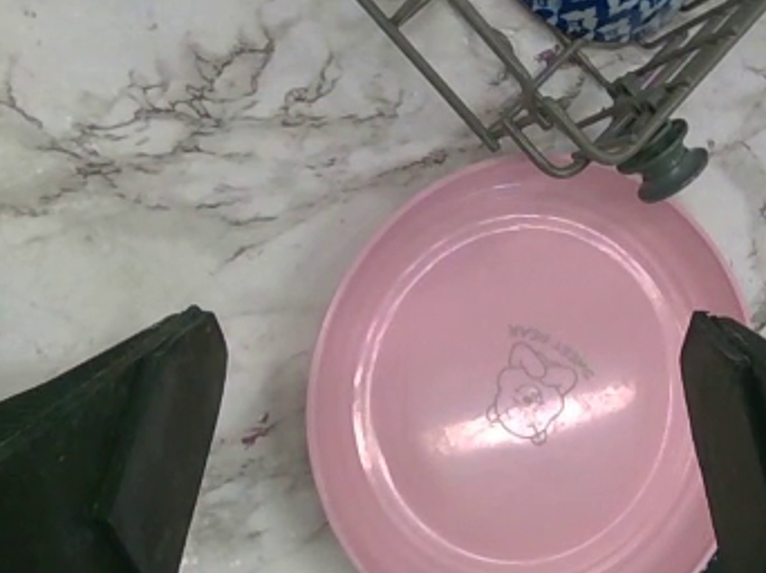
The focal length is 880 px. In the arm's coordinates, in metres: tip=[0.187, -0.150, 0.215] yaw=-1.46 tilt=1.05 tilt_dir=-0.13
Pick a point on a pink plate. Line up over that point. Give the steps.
Pink plate: at (500, 448)
Going straight down, the gripper lands at: (270, 337)
Error right in the image ≈ 0.095 m
Error up in the image ≈ -0.047 m
Image right, in the arm's axes = (cos(yaw), sin(yaw)) = (cos(-1.46), sin(-1.46)) = (0.111, -0.994)
Image up, in the arm's axes = (-sin(yaw), cos(yaw)) = (0.994, 0.111)
Move = error right × image right + error up × image up = 0.095 × (0.111, -0.994) + (-0.047) × (0.994, 0.111) = (-0.036, -0.100) m
Goal = tip + move = (0.187, -0.150) + (-0.036, -0.100) = (0.151, -0.250) m
Distance to move = √((-0.036)² + (-0.100)²) = 0.106 m
Lined up before the move (within 0.02 m)? 0.106 ≥ 0.02, so no
